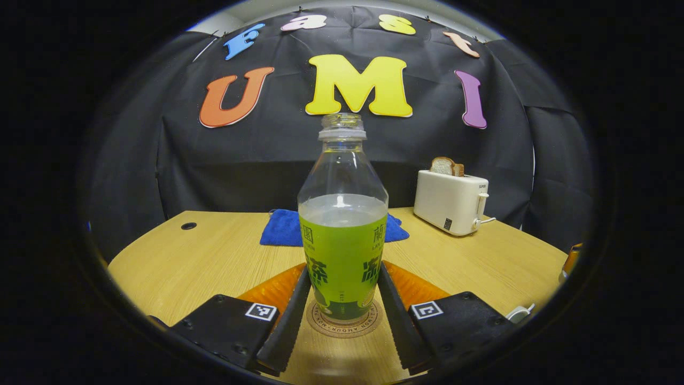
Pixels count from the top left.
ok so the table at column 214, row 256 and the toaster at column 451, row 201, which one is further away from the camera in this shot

toaster

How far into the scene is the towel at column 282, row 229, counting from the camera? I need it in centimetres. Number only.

37.7

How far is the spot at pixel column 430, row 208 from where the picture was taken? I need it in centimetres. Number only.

41.6

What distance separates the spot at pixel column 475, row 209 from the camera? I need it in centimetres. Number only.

31.8

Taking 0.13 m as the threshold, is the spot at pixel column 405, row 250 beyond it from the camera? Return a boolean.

true

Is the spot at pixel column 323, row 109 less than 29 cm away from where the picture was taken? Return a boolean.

false

